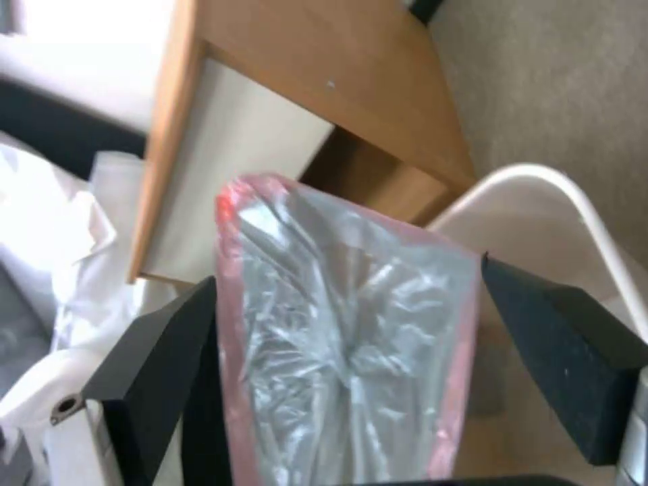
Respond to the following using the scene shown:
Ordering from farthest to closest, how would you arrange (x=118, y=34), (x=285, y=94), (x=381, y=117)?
1. (x=118, y=34)
2. (x=381, y=117)
3. (x=285, y=94)

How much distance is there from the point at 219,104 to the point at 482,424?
48.4 centimetres

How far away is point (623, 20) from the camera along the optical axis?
1.316 feet

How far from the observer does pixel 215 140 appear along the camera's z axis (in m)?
0.372

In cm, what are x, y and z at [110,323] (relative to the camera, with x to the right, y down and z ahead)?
(-39.3, 10.9, 60.1)

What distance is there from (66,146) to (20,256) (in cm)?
19.5

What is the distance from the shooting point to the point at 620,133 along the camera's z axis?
391 mm

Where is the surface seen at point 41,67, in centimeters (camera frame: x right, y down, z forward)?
(-55.7, -26.2, 64.3)

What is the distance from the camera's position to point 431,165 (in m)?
0.478

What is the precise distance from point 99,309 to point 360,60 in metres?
0.568

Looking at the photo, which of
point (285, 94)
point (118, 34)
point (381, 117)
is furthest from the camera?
point (118, 34)

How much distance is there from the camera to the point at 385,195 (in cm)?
58.3

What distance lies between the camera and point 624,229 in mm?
380

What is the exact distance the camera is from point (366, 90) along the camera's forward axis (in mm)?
445

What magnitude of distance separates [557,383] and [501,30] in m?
0.571

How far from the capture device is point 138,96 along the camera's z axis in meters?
0.717

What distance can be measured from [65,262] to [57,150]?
8.11 inches

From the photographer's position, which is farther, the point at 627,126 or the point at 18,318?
the point at 18,318

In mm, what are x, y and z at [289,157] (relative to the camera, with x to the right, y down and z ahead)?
(-43, -82, 413)

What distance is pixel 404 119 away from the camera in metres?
0.480

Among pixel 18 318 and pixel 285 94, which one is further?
pixel 18 318

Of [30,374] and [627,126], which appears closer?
[627,126]

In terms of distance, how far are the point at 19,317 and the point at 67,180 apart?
22.5 centimetres
